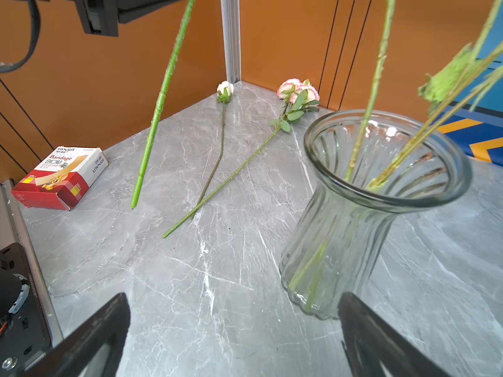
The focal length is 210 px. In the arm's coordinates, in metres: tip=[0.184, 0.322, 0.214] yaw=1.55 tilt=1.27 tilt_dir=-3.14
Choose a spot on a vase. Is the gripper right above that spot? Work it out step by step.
Vase: pixel (334, 246)
Going straight down, the gripper lands at: (246, 369)
Gap right in the image: about 0.085 m
Gap up in the image: about 0.063 m
Image right, in the arm's axes = (cos(yaw), sin(yaw)) = (cos(1.55), sin(1.55)) = (0.021, 1.000)
Image up, in the arm's axes = (-sin(yaw), cos(yaw)) = (-1.000, 0.021)
Move = gap right * image right + gap up * image up = 0.085 * (0.021, 1.000) + 0.063 * (-1.000, 0.021) = (-0.061, 0.086) m
Target = tip + move = (0.184, 0.322) + (-0.061, 0.086) = (0.123, 0.408) m
Length of the move = sqrt((-0.061)^2 + 0.086^2) = 0.105 m
Lined up (within 0.02 m)? 0.105 >= 0.02, so no
